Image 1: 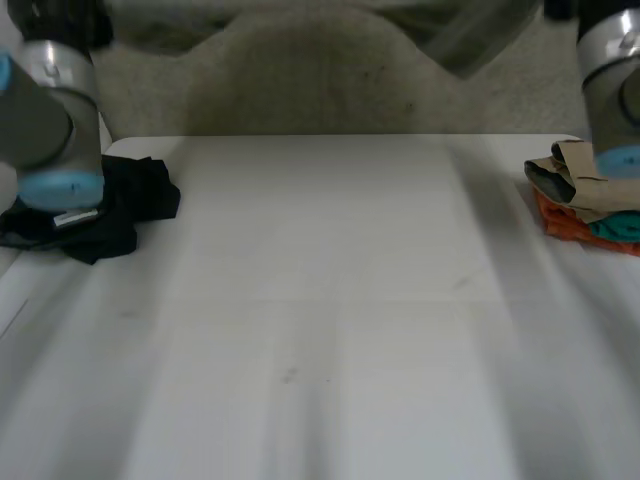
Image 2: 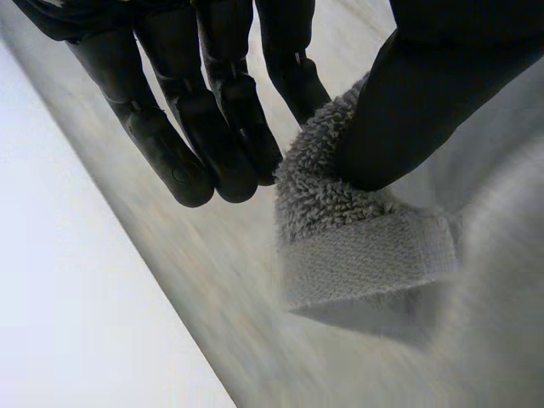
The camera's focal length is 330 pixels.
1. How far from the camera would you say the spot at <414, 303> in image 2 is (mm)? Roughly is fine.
Around 468 millimeters.
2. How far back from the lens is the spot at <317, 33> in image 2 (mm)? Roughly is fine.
Around 596 millimeters.
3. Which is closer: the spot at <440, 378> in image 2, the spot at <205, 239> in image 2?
The spot at <440, 378> in image 2.
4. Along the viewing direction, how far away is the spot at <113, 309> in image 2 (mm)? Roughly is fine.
Around 547 millimeters.
